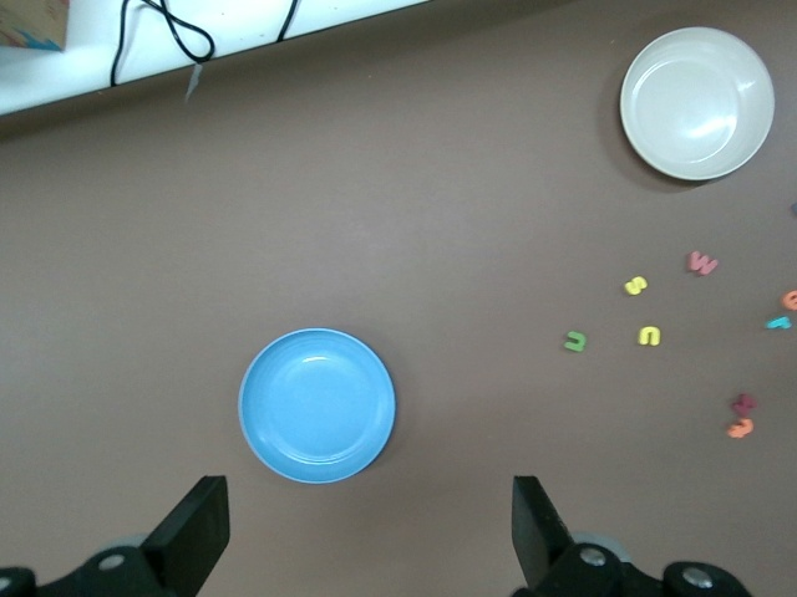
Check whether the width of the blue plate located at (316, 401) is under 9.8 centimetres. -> no
